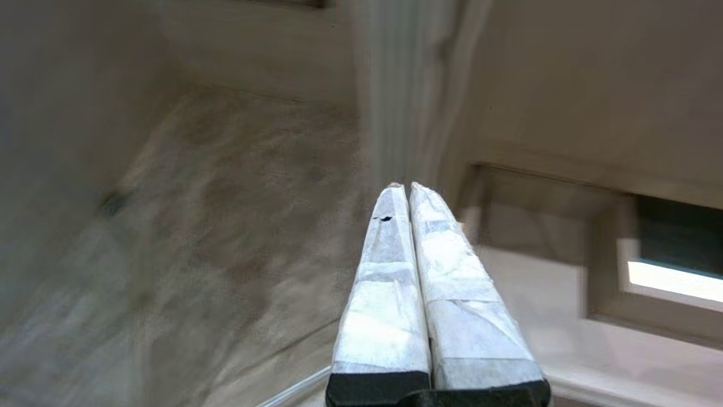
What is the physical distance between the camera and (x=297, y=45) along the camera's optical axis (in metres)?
1.107

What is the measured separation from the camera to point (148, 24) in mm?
1126

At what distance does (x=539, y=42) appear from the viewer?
1.519ft

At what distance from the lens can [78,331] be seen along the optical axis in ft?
2.905

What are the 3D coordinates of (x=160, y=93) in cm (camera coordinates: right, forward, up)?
(-59.4, 121.2, 32.3)

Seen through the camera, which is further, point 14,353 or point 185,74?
point 185,74

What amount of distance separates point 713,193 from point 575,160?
210 millimetres

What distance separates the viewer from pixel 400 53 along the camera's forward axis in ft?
1.510

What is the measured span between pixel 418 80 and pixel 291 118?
79.8 centimetres

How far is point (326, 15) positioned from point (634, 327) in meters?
0.949

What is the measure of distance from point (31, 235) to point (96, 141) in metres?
0.270

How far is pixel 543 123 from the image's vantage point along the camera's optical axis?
557 mm

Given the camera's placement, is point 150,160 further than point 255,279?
Yes

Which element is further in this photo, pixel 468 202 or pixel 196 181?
pixel 196 181

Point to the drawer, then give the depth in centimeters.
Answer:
(602, 355), 65.4 centimeters

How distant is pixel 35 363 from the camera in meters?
0.848

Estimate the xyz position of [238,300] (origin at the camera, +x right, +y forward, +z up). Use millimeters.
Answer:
(-282, 923, -223)

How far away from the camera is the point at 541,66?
0.487m
